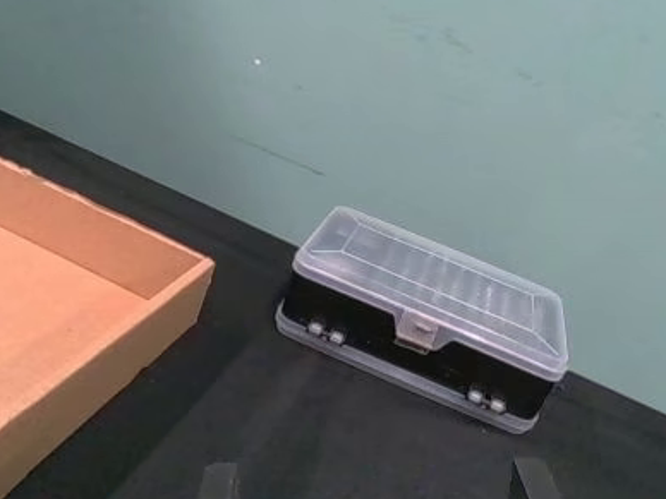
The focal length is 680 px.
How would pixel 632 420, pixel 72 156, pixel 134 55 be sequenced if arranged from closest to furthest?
pixel 632 420 < pixel 72 156 < pixel 134 55

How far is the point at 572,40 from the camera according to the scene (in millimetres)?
617

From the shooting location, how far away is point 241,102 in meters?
0.748

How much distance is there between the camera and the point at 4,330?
311mm

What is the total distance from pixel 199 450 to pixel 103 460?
4.1cm

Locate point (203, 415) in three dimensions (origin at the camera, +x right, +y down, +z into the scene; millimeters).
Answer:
(-59, 76, 308)

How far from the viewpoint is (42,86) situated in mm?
828

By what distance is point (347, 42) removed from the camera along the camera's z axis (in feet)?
2.248

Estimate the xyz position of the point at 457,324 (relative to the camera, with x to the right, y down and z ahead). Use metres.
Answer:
(0.065, 0.040, 0.358)

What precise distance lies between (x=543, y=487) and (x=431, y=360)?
215 mm

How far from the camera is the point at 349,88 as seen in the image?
27.64 inches

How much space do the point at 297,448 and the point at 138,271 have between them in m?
0.131

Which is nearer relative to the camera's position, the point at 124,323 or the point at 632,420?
the point at 124,323

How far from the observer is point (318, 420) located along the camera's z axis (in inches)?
13.02

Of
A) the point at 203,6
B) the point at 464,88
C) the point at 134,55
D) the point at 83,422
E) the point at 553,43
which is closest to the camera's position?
the point at 83,422

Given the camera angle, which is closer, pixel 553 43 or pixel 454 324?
pixel 454 324

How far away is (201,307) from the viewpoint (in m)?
0.380

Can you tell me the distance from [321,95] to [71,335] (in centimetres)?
45.5

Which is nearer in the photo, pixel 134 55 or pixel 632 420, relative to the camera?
pixel 632 420

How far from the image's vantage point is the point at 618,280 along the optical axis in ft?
2.230

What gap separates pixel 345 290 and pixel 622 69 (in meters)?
0.403

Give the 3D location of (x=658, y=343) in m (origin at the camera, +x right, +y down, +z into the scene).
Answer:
(0.331, 0.096, 0.690)

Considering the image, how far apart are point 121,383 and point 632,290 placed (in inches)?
21.59
